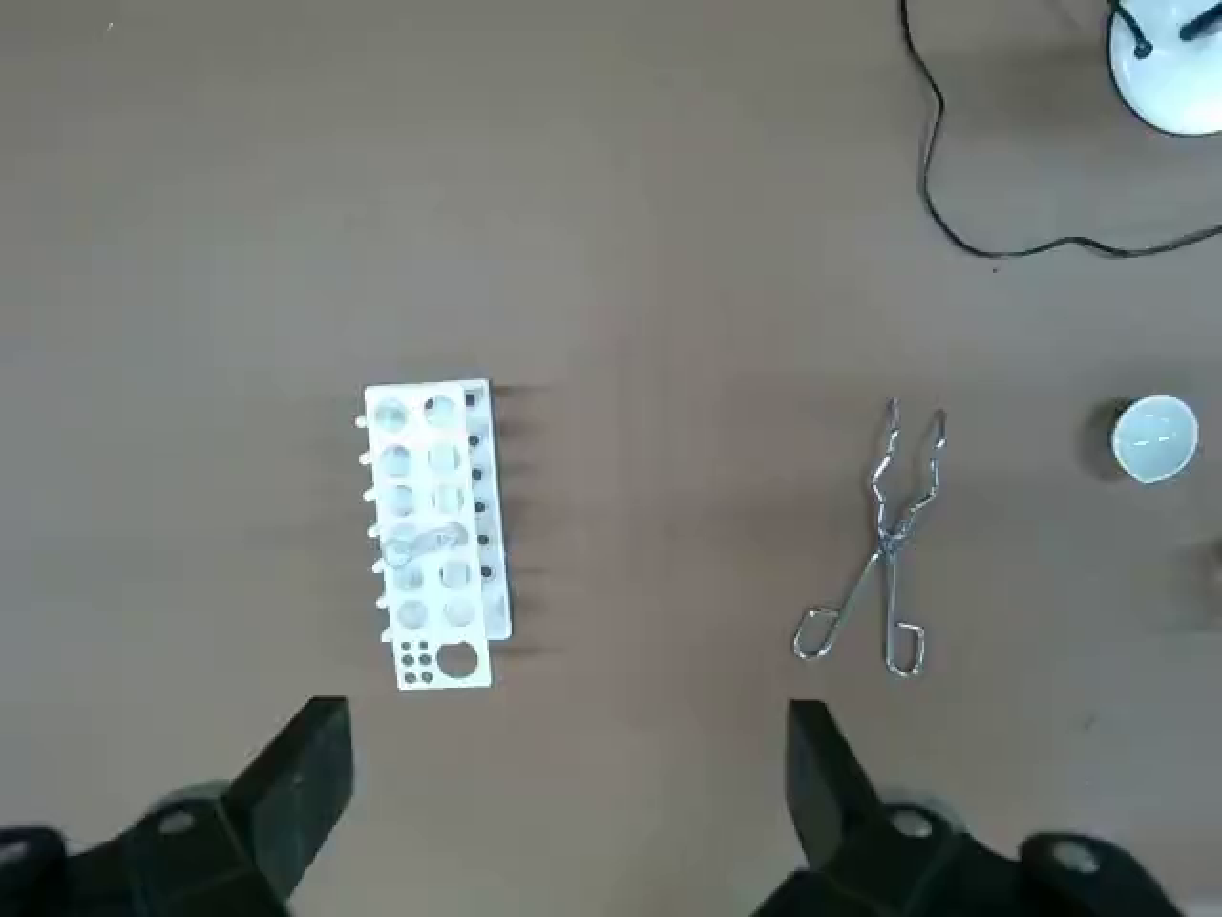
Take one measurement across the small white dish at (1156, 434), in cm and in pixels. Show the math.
Actual size ~ 6.6 cm
Edges: (1132, 403), (1177, 470)
Size in the image = sqrt((1177 - 1132)**2 + (470 - 403)**2) = 81 px
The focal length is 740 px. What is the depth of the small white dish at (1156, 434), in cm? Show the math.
Distance = focal length * actual size / size in the image = 740 * 6.6 / 81 = 60.3 cm
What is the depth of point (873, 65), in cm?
55.7
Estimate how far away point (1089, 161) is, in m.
0.564
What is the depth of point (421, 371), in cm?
60.4
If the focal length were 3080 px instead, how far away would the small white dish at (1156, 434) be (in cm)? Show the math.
Distance = focal length * actual size / size in the image = 3080 * 6.6 / 81 = 251.0 cm
